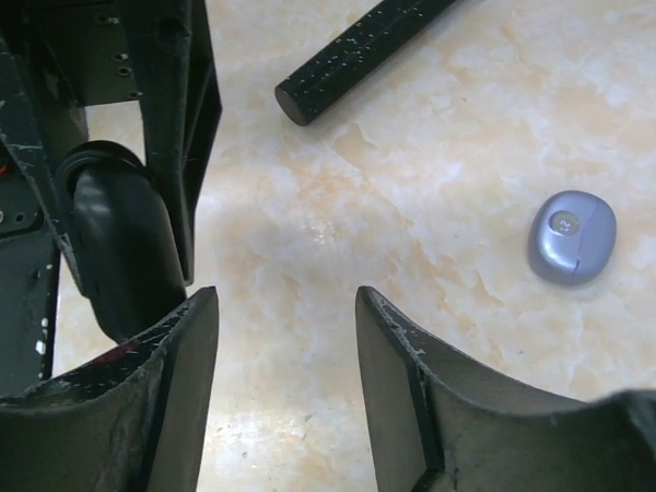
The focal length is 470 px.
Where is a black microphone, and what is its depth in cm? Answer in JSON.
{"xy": [349, 59], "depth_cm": 36.8}
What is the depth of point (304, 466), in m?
0.286
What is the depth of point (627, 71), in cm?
36.7
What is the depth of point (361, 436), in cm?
28.8
